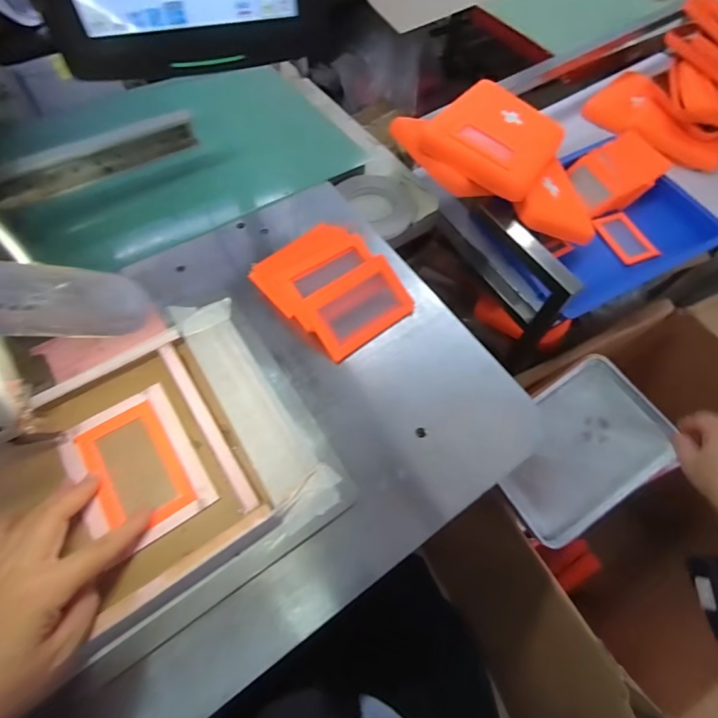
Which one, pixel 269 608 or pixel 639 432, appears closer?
pixel 269 608

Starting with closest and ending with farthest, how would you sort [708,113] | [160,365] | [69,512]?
[69,512]
[160,365]
[708,113]

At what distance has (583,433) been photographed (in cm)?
60.8

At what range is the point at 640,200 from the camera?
710mm

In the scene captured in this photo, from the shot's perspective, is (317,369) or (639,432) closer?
(317,369)

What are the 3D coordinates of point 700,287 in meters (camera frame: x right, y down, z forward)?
(1.220, -0.258, 1.418)

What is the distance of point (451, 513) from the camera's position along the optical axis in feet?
1.07

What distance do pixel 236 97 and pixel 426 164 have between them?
0.985 ft

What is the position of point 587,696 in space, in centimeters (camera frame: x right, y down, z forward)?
(29.1, 43.0, 50.5)

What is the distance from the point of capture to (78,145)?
0.46m

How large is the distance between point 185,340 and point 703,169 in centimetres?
93.6

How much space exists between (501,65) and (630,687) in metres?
2.10

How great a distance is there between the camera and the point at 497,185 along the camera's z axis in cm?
55.6

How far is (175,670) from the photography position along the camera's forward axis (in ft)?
0.90

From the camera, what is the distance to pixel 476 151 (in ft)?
1.81

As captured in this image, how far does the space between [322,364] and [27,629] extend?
26.9cm

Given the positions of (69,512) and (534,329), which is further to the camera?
(534,329)

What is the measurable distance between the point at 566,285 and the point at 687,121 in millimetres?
498

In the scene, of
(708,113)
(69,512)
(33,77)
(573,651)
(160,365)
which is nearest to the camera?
(69,512)

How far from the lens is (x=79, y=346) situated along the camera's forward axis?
0.38 metres

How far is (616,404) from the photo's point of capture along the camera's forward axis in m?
0.61

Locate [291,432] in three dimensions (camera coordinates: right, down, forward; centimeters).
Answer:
(-6.0, 6.5, 35.1)

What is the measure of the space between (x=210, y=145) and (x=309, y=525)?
54.5cm
